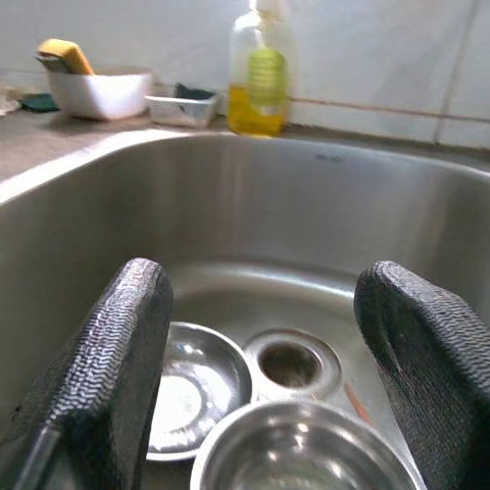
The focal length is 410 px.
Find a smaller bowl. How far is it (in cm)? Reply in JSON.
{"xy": [305, 448], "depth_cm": 32.6}
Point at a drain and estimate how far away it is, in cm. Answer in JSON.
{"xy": [288, 362], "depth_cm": 43.9}
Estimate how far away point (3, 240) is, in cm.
28.1
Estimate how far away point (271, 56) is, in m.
0.44
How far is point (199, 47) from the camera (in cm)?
51.2
